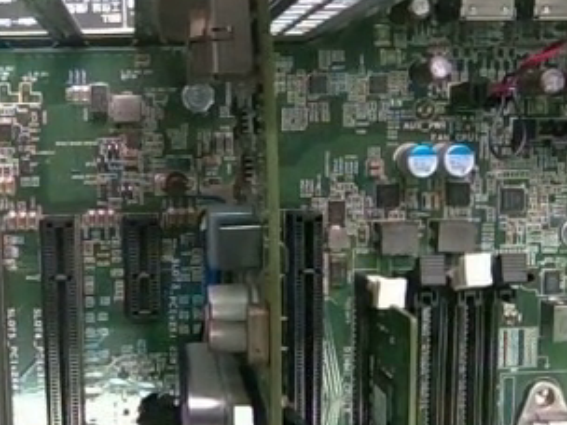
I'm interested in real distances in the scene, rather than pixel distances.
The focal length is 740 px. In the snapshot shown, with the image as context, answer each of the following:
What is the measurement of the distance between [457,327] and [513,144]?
0.05 meters

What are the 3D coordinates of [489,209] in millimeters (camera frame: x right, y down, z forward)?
(53, -1, 203)

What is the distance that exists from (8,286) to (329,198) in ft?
0.28

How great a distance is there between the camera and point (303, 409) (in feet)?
0.63

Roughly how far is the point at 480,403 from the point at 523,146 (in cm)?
6.9

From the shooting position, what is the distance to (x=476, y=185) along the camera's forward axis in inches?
7.95

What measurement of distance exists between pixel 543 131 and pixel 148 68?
0.338 feet

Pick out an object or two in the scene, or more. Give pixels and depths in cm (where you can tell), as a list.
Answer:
- gpu (265, 295)
- motherboard (103, 127): 18.2 cm

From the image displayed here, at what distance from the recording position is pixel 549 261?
208 mm

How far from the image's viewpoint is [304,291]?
190 mm

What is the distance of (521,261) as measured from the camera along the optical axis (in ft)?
0.64

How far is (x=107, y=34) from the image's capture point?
17.1cm

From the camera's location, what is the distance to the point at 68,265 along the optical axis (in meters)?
0.18

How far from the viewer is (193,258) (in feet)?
0.62

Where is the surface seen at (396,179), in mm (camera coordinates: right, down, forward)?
(29, -9, 198)

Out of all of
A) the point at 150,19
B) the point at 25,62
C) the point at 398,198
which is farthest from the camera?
the point at 398,198

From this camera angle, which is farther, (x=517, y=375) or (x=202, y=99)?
(x=517, y=375)

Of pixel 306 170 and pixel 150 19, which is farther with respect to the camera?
pixel 306 170
